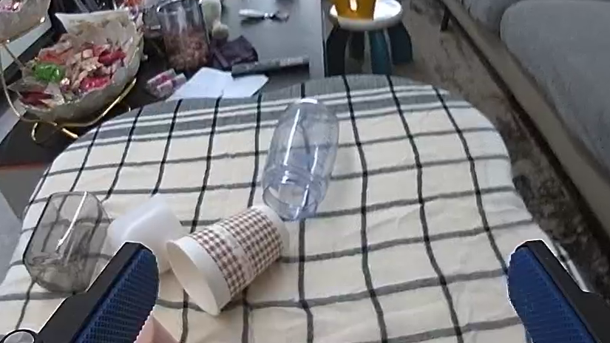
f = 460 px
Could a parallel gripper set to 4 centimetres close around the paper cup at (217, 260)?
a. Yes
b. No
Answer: b.
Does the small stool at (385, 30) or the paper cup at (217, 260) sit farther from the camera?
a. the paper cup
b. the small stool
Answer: b.
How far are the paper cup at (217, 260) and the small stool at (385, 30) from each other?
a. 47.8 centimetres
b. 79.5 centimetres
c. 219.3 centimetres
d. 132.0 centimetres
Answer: d.
